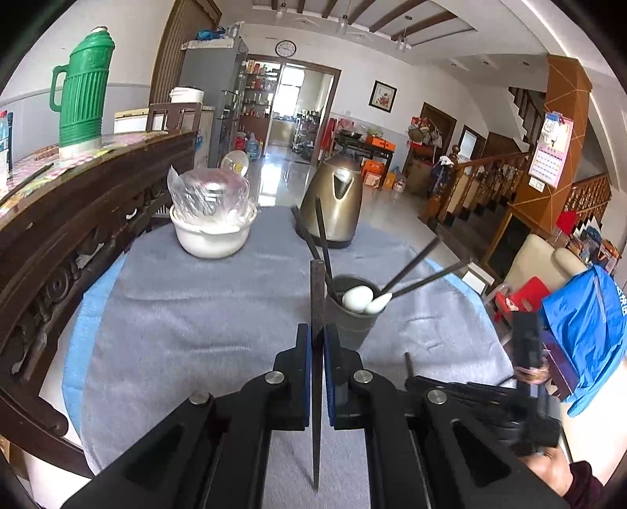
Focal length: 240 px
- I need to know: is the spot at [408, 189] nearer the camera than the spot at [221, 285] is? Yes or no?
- No.
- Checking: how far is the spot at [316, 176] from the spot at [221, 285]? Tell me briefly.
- Straight line: 328 mm.
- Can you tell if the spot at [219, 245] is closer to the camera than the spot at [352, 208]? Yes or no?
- Yes.
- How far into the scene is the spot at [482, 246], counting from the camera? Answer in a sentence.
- The camera is 2231 mm from the spot at [482, 246].
